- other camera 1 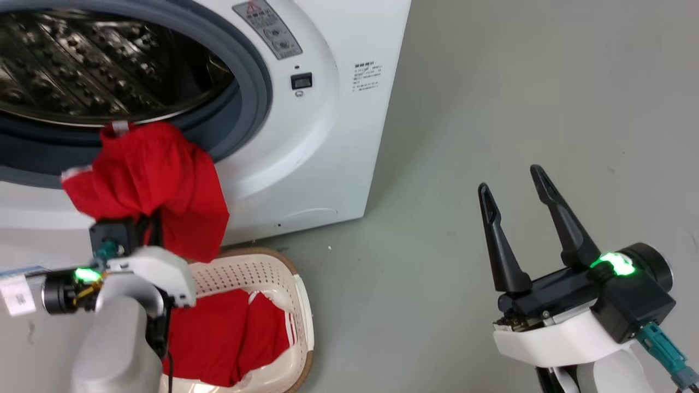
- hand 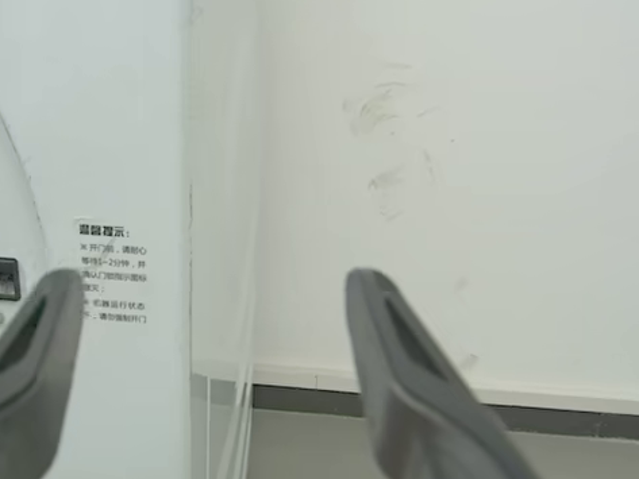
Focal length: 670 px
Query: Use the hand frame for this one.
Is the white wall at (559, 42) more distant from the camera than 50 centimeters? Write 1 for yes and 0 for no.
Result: 1
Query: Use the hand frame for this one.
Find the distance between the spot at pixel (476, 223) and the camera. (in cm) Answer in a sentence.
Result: That's 92.9 centimeters.
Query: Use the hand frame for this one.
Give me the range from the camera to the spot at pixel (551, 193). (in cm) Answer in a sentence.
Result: The camera is 91.5 centimeters from the spot at pixel (551, 193).
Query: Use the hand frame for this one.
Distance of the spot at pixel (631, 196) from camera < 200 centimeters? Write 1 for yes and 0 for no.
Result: 1
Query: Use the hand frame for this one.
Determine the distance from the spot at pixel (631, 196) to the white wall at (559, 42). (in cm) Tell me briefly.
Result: Approximately 22.0 centimeters.
